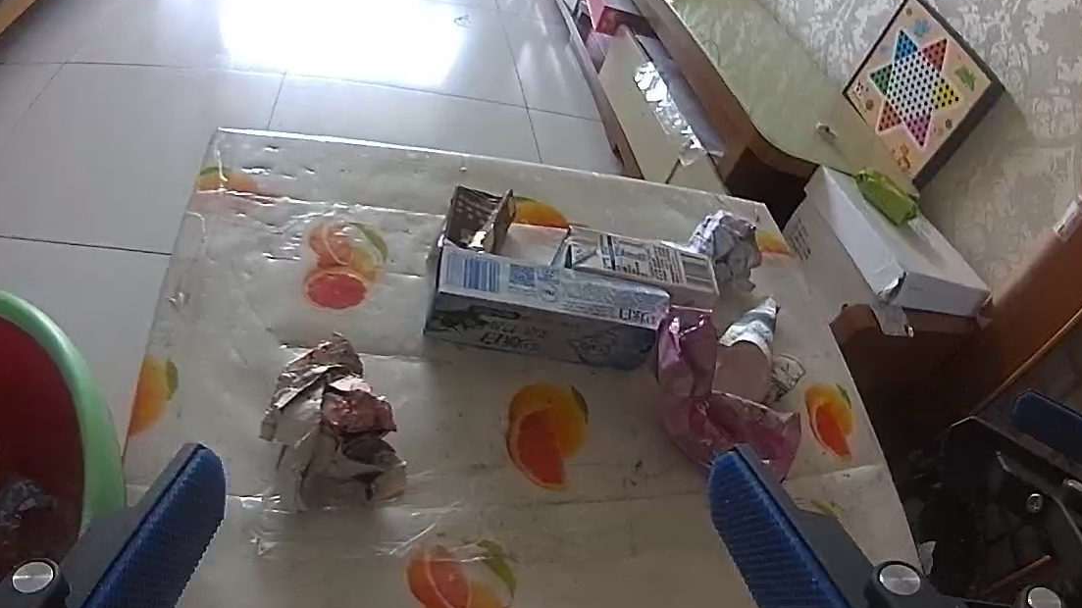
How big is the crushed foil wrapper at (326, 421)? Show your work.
Actual size ≈ 8.2 cm
Edge pixels: (308, 350), (347, 504)
Size in the image = sqrt((347 - 308)^2 + (504 - 350)^2) = 159 px
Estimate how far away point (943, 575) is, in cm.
59.6
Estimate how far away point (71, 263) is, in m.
0.846
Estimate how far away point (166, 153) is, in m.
1.063
